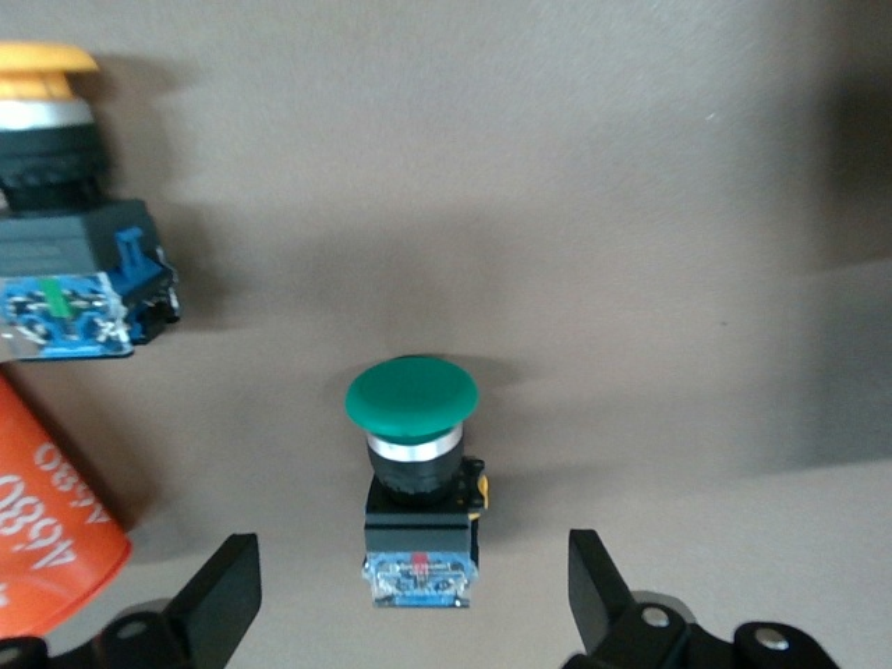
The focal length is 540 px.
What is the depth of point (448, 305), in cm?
16.8
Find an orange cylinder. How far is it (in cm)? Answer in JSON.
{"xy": [63, 547], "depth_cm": 17.2}
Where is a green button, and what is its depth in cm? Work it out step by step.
Position in the image: (407, 400)
Opposite edges: (346, 400), (477, 400)
Span in the image = 477 - 346 = 131 px
Actual span ≈ 3.8 cm
Distance = focal length · actual span / span in the image = 540 · 3.8 / 131 = 15.7 cm
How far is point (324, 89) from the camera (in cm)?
14.6
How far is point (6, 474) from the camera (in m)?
0.164
